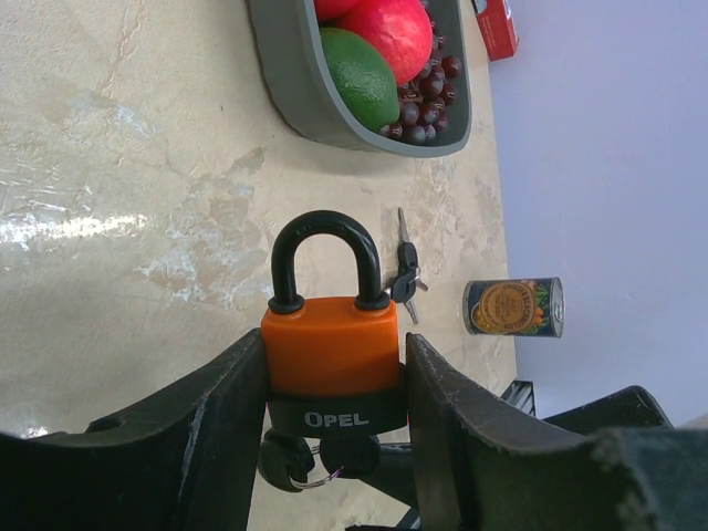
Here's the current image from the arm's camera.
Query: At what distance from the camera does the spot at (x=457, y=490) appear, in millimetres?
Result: About 67 mm
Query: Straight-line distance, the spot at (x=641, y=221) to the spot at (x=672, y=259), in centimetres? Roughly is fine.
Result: About 7 cm
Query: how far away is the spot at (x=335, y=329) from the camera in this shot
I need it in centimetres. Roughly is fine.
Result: About 13 cm
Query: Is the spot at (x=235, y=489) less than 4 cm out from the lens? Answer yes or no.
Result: No
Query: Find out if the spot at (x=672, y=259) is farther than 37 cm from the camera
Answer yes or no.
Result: Yes
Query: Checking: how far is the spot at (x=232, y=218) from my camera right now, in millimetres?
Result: About 265 mm
